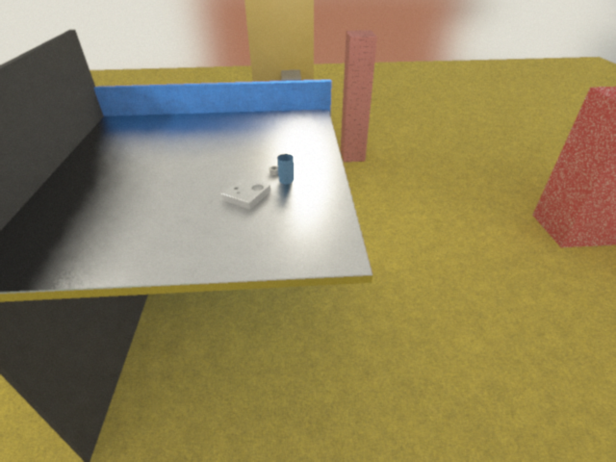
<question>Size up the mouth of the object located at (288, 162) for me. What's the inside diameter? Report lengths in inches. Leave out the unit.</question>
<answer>2.0</answer>
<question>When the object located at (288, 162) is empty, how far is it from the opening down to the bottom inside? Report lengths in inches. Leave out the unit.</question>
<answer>3.0</answer>
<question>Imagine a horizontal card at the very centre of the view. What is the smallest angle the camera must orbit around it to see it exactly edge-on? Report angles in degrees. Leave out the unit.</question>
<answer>39</answer>
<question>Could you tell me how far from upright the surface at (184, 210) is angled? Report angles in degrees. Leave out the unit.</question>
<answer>90</answer>
